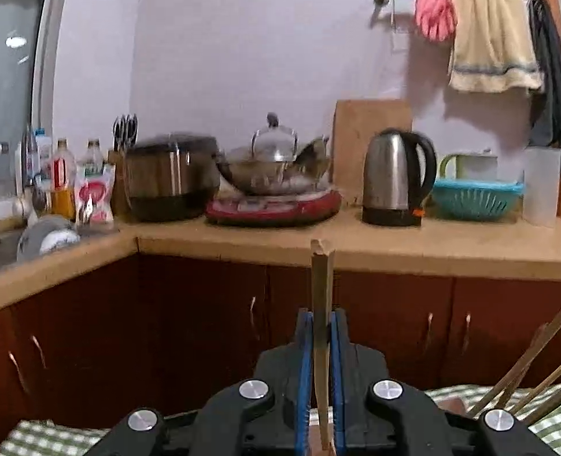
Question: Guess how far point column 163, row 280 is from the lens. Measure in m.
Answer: 0.838m

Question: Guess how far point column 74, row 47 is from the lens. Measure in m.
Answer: 1.129m

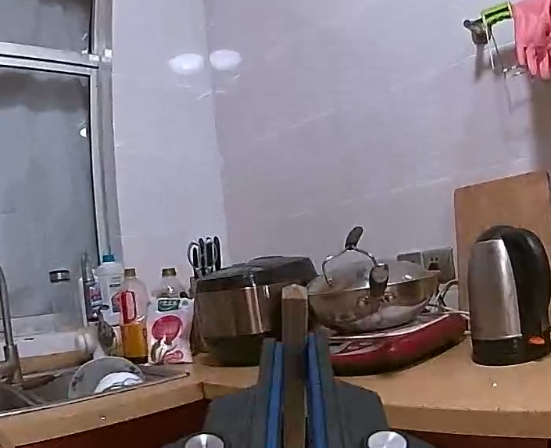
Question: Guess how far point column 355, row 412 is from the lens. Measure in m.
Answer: 0.091m

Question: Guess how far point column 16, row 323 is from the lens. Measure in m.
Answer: 1.363m

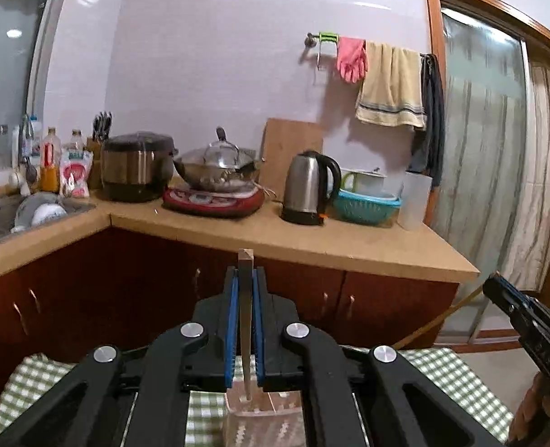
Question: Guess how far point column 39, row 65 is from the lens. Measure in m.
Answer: 0.803m

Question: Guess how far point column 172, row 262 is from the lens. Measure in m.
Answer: 0.783m

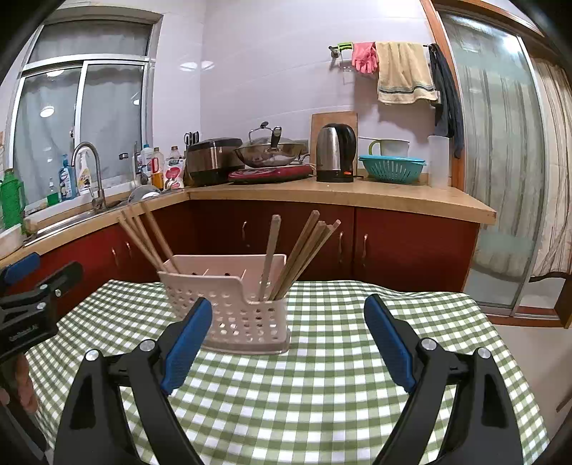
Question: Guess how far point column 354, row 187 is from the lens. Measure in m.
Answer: 0.664m

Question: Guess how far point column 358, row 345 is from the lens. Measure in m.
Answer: 0.314m

